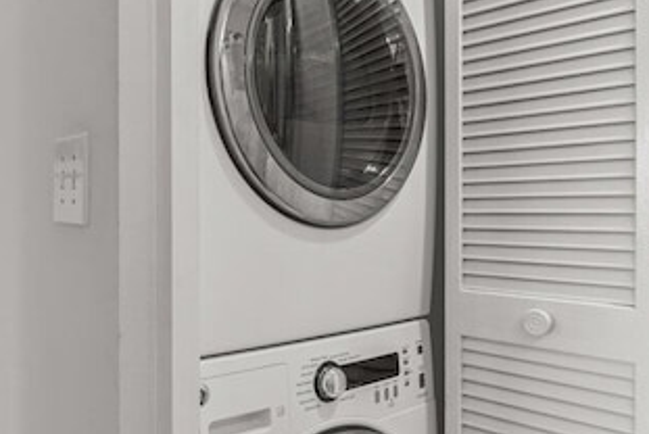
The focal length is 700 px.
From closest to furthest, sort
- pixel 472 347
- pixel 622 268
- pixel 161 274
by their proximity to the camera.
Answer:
pixel 161 274, pixel 622 268, pixel 472 347

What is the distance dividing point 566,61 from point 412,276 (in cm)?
47

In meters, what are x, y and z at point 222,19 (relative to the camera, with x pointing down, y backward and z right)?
(-0.29, -1.02, -0.15)

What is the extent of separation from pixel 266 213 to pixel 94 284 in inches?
11.5

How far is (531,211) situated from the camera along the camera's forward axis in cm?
125

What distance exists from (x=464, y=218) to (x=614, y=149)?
0.31 meters

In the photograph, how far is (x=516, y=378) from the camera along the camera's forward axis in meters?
1.26

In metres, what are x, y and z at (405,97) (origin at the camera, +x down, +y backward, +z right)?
(-0.23, -1.36, 0.15)

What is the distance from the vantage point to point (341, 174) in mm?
1231

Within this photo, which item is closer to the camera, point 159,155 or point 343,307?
point 159,155

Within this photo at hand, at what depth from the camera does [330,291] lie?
1209mm

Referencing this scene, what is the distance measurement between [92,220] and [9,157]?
466 mm

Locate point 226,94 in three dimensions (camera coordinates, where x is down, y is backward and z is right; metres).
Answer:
(-0.18, -1.01, -0.14)

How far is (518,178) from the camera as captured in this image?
1.27 m

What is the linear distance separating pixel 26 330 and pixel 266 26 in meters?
0.66

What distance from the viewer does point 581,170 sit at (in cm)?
119

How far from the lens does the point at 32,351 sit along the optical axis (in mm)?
1164

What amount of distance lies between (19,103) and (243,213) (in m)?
0.50

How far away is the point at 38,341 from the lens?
3.71 ft

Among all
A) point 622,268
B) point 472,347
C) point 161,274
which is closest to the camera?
point 161,274

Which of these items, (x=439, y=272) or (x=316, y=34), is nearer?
(x=316, y=34)

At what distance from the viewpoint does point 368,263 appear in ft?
4.20

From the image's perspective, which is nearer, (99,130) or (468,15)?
(99,130)
